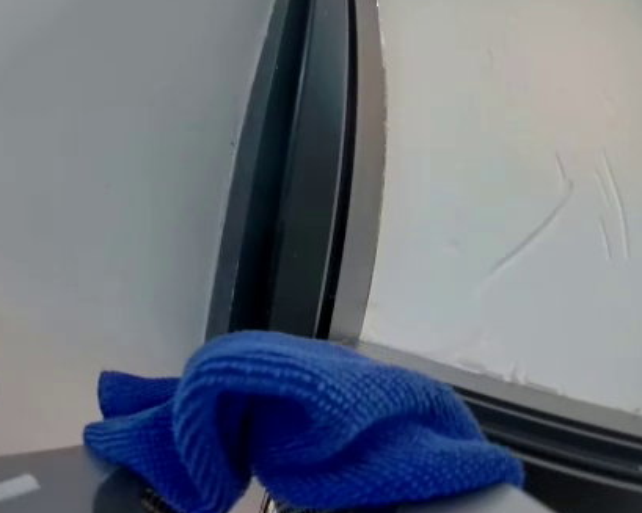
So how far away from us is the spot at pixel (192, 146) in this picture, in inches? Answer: Approx. 6.5 in.
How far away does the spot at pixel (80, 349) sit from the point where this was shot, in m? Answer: Approx. 0.095 m.
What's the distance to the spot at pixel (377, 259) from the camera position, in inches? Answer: Approx. 8.1 in.
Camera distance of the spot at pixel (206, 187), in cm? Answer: Approx. 17.4 cm.
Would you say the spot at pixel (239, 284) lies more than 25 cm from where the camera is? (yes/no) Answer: No.
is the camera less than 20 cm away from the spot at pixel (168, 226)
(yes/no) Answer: Yes.
